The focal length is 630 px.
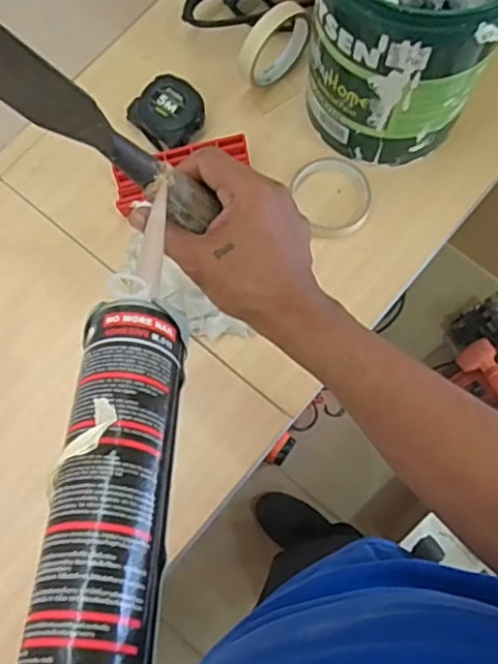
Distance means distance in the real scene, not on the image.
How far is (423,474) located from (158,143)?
1.496 feet

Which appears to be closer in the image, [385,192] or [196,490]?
[196,490]

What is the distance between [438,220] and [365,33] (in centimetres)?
22.9

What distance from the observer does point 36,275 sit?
2.094 feet

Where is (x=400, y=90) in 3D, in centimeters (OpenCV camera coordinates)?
(13.1, -21.0, 55.7)

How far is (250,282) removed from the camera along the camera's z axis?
0.393m

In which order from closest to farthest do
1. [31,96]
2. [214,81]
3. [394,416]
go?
[31,96]
[394,416]
[214,81]

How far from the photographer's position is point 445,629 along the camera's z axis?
33.1cm

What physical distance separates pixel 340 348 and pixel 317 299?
0.037 metres

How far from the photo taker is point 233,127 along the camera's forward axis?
0.683 metres

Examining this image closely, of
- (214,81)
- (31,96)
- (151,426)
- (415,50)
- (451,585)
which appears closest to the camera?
(151,426)

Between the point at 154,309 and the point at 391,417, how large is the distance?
0.536ft

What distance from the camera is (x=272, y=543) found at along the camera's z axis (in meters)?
1.326

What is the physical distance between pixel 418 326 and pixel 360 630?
3.927 ft

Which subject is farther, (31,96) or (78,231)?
(78,231)

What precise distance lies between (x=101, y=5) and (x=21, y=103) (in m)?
0.401

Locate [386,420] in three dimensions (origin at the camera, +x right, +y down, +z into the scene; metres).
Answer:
(0.083, 0.054, 0.383)

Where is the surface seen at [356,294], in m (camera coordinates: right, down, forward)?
(0.109, -0.038, 0.647)

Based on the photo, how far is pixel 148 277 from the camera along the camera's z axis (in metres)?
0.343

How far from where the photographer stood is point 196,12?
0.686 m

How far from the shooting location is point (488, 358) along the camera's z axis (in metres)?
1.293

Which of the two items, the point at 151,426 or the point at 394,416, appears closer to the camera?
the point at 151,426

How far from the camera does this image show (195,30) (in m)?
0.705
